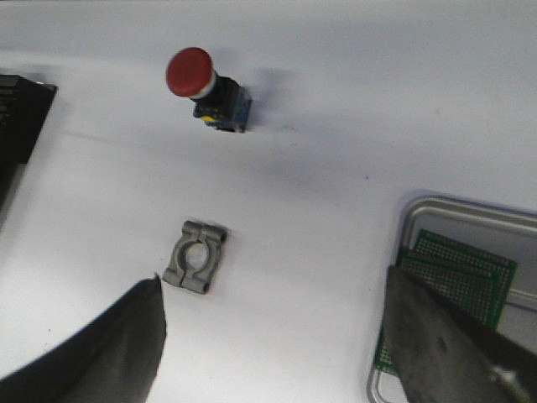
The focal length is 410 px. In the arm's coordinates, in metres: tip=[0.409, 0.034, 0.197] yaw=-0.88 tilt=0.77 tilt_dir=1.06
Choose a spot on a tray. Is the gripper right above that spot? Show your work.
Tray: at (506, 232)
Where the gripper would land: (366, 325)
Gap right in the image ~ 0.094 m
Gap up in the image ~ 0.054 m
Image right, in the arm's axes = (cos(yaw), sin(yaw)) = (cos(-0.88), sin(-0.88)) = (0.637, -0.771)
Image up, in the arm's axes = (-sin(yaw), cos(yaw)) = (0.771, 0.637)
Move = gap right * image right + gap up * image up = 0.094 * (0.637, -0.771) + 0.054 * (0.771, 0.637) = (0.102, -0.038) m
Target = tip + move = (0.409, 0.034) + (0.102, -0.038) = (0.511, -0.004) m
Distance to move = sqrt(0.102**2 + (-0.038)**2) = 0.109 m
Lined up (within 0.02 m)? 0.109 >= 0.02, so no
